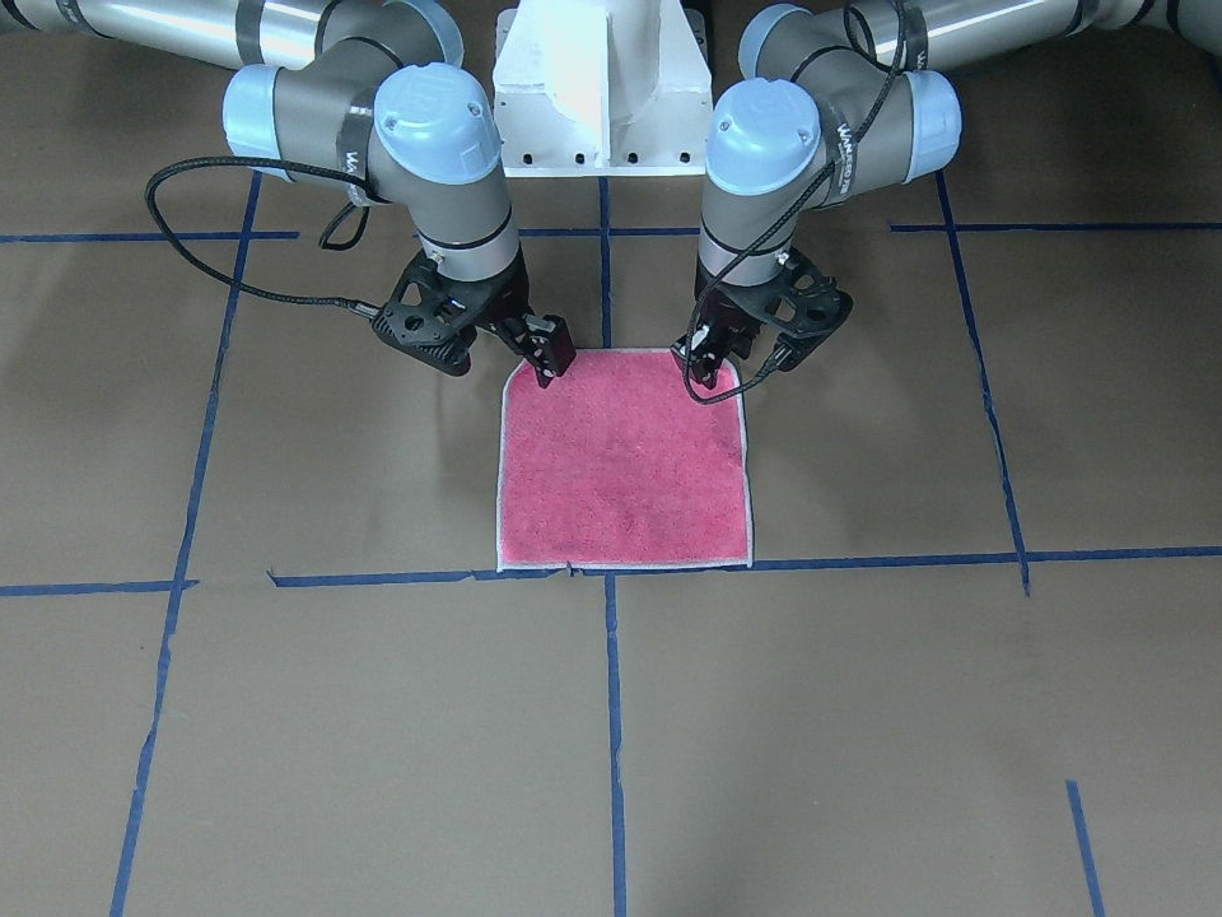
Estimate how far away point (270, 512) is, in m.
0.843
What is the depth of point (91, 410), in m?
0.878
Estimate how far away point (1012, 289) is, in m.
0.989
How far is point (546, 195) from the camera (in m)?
1.013
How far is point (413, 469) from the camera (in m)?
0.872
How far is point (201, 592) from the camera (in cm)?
81.0
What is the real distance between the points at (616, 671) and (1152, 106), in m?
0.974
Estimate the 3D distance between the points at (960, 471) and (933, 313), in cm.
19.0
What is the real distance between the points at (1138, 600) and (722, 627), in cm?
40.1
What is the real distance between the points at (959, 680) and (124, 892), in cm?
72.3
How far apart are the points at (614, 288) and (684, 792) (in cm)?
52.1
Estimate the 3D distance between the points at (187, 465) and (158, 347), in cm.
15.1
